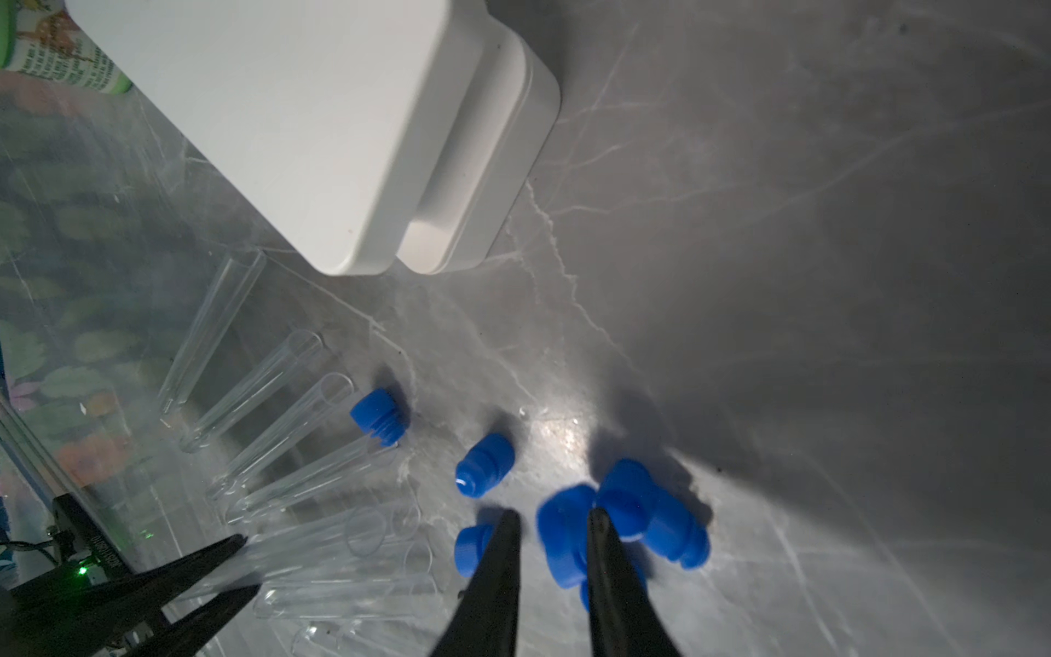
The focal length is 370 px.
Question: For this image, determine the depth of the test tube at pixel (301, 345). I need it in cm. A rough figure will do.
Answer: Its depth is about 18 cm.

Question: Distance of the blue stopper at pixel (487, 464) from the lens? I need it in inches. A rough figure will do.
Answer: Roughly 5 in from the viewpoint.

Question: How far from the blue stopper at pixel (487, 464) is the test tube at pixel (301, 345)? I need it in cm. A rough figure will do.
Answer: Best guess: 12 cm.

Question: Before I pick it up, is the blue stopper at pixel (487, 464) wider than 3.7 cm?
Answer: no

